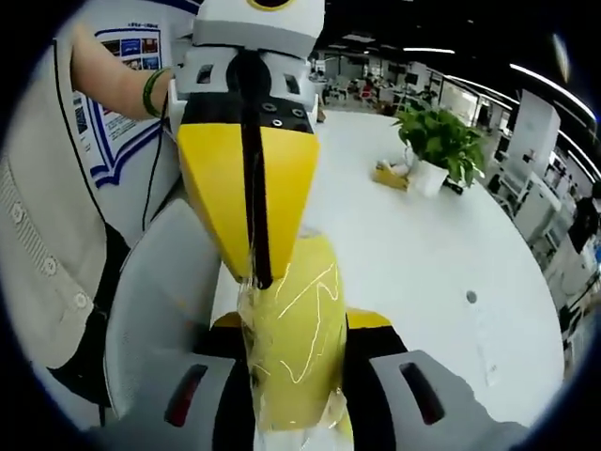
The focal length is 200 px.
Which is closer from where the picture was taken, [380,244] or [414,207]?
[380,244]

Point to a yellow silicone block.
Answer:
(294, 348)

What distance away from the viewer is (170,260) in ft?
1.025

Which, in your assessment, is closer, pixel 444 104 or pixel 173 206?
pixel 173 206

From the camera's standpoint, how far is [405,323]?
0.318 m

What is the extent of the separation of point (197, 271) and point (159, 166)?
1858 mm

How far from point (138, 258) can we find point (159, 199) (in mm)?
1855

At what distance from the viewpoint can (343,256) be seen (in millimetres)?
444

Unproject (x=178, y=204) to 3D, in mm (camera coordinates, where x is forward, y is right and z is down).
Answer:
(355, -257, -37)

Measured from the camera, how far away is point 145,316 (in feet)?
0.741

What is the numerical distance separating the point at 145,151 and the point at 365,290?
2000 millimetres

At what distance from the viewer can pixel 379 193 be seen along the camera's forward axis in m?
0.628

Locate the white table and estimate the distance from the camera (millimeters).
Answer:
[413,254], 443 millimeters

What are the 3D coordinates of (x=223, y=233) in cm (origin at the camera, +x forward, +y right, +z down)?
(4.8, -2.0, 0.3)

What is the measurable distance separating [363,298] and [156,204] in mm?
2052

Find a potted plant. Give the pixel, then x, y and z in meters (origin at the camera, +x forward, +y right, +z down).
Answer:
(435,147), at (0.461, 0.395, -0.223)

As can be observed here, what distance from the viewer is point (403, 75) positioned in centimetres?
403.2

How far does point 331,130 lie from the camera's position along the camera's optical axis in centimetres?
110.5

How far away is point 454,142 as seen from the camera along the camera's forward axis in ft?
1.485

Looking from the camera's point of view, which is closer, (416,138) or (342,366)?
(342,366)
